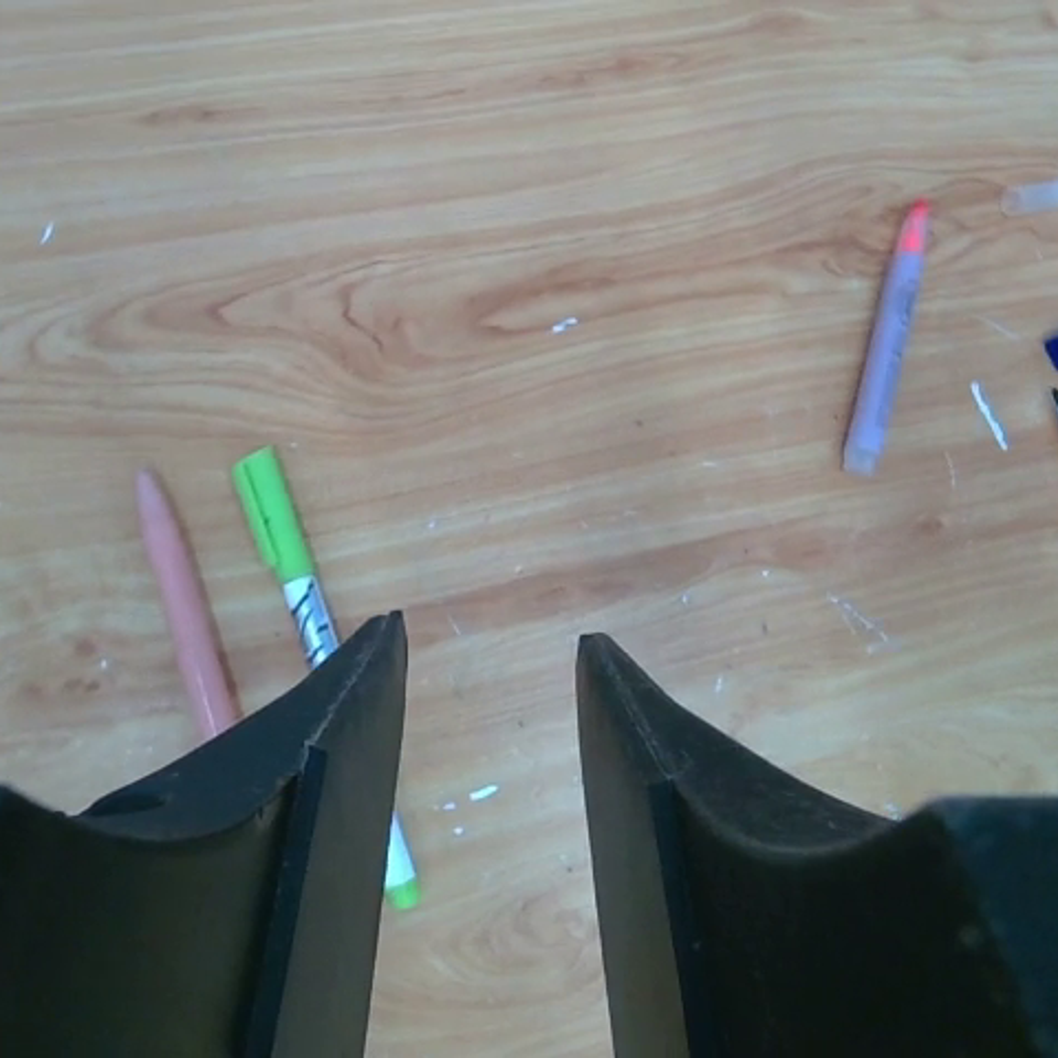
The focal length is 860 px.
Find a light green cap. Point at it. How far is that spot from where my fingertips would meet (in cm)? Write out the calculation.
Where the fingertips would meet: pixel (487, 644), depth ~ 14.9 cm
Light green cap: pixel (261, 483), depth ~ 25.5 cm
Forward = object depth - fingertip depth = 25.5 - 14.9 = 10.6 cm
Right of the fingertips ~ -6.8 cm
Down from the fingertips ~ -3.4 cm
Distance = sqrt(forward**2 + right**2 + down**2) = sqrt(10.6**2 + (-6.8)**2 + (-3.4)**2) = 13.0 cm
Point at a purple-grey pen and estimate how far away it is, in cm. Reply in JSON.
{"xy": [867, 430], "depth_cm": 28.6}
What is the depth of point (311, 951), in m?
0.082
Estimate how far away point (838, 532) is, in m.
0.289
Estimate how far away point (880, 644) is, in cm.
28.6
